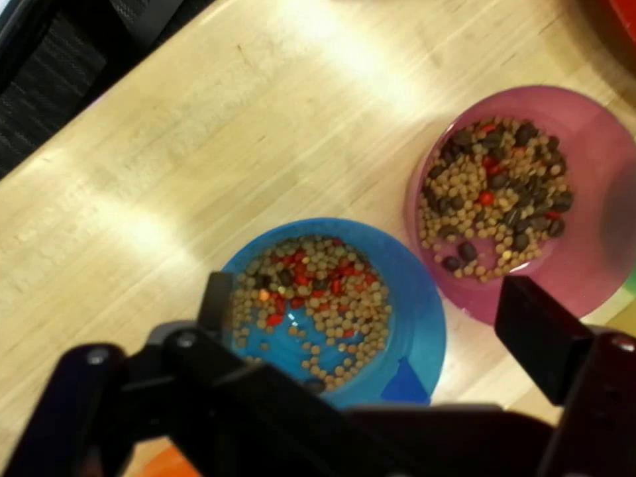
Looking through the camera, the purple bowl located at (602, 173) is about 264 mm away.
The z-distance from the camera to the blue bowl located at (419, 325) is 250 mm.
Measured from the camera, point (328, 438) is 77 mm away.
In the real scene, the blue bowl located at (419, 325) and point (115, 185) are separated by 174 mm, point to point.
